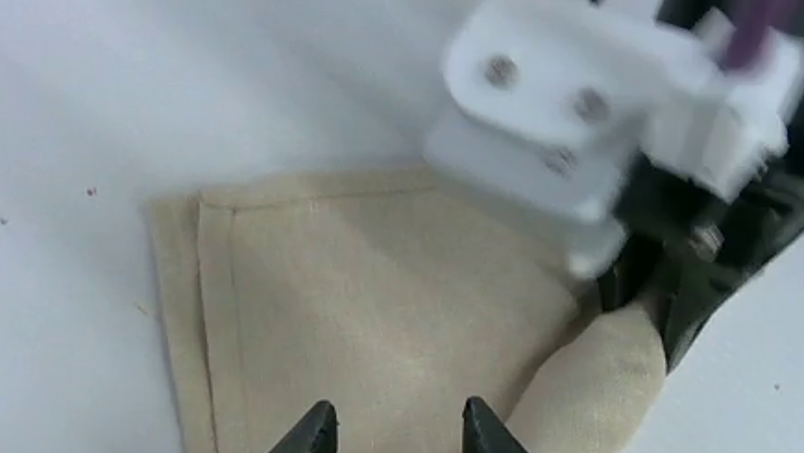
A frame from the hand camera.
**Fingertips: closer than 5 cm to the cloth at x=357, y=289?**
no

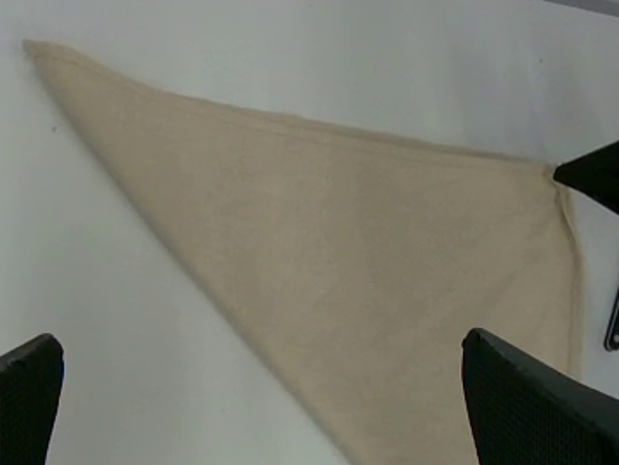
**Fingertips: closer than 84 cm to the cloth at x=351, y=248?**
yes

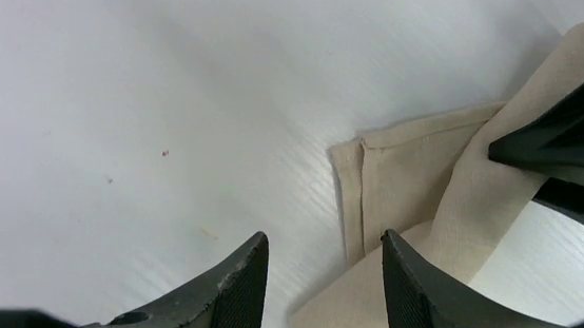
**Fingertips: closer than 9 cm to the cloth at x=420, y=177?**
no

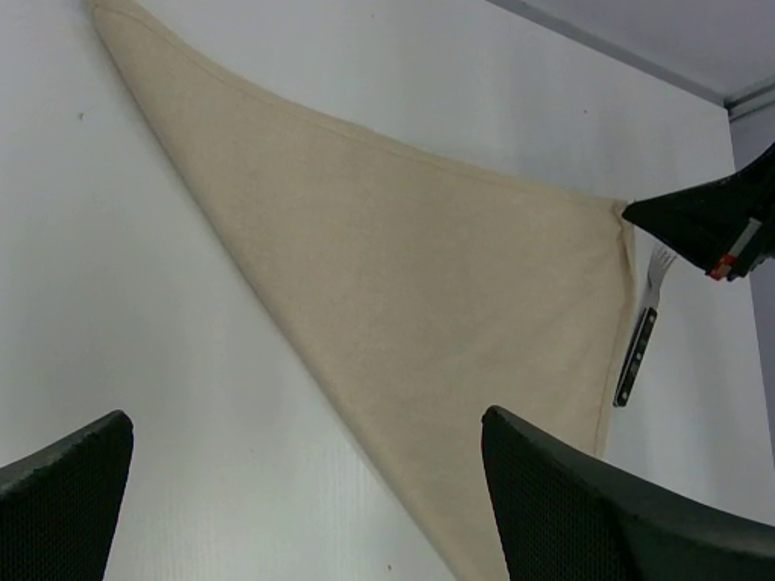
**Fingertips: closer than 80 cm to the cloth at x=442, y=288?**
yes

